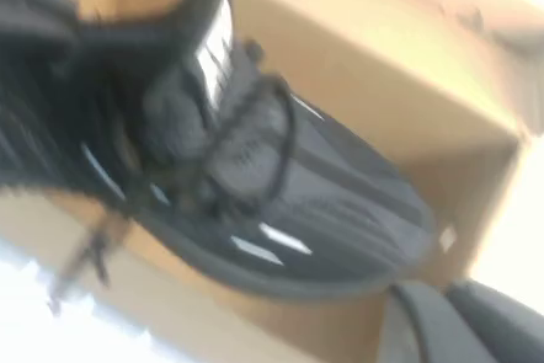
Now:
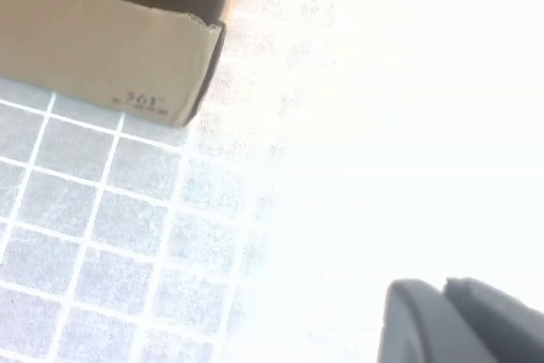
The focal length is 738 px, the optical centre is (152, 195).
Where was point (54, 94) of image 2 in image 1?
out of view
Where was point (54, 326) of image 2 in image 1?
out of view
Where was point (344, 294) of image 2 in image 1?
out of view
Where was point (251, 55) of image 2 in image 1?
out of view
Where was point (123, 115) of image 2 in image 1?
out of view
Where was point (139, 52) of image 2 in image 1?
out of view
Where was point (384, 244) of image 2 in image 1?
out of view
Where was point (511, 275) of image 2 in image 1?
out of view
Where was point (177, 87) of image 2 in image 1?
out of view
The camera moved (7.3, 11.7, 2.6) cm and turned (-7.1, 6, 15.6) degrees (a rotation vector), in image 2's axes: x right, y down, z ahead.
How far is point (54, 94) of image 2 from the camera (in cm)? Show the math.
Same point in image 1: out of view, so can't triangulate
Depth by eye ~ 49.7 cm
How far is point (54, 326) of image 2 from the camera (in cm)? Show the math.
Same point in image 1: out of view, so can't triangulate
Depth by eye ~ 44.6 cm
